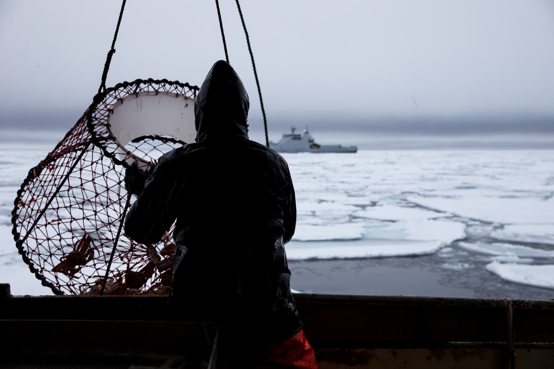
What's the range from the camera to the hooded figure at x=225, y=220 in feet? 5.8 ft from the camera.
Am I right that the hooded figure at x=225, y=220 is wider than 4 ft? Nope
